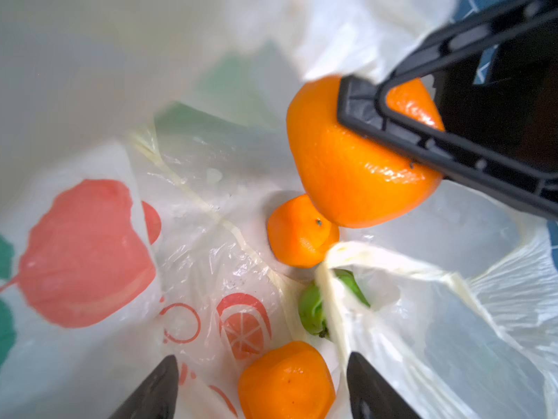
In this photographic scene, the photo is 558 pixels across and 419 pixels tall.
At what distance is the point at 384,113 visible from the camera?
0.072 meters

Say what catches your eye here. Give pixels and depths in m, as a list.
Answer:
- green fruit (312,312): 0.215 m
- round glossy held orange (345,173): 0.084 m

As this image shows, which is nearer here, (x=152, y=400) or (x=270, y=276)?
(x=152, y=400)

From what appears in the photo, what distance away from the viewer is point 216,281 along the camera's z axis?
0.211 meters

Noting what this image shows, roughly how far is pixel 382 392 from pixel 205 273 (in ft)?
0.565

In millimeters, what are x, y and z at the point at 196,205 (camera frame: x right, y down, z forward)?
(-83, -2, 228)

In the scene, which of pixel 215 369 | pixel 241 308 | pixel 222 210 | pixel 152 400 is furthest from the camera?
pixel 222 210

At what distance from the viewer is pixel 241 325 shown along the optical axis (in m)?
0.209

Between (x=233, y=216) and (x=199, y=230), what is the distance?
0.038 metres

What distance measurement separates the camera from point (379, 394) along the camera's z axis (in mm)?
68

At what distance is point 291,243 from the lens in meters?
0.222

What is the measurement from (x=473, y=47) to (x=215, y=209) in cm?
20.7

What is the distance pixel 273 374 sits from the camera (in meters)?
0.168

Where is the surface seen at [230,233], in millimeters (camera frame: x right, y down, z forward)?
(-51, 24, 235)

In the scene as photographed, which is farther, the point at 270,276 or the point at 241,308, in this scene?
the point at 270,276

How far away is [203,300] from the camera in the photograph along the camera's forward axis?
0.201 metres

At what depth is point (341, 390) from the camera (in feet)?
0.639

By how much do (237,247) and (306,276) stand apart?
0.083 m
